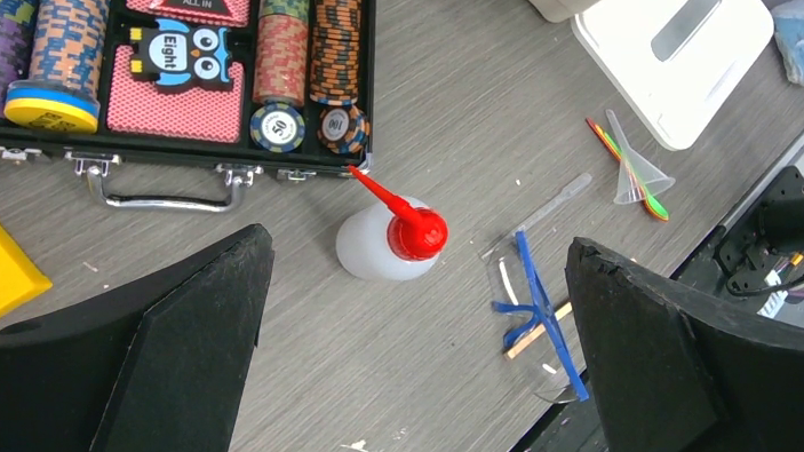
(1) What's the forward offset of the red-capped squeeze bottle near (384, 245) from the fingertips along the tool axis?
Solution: The forward distance from the fingertips along the tool axis to the red-capped squeeze bottle near (384, 245) is 9.5 centimeters.
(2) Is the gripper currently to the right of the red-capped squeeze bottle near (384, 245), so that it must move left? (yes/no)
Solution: Yes
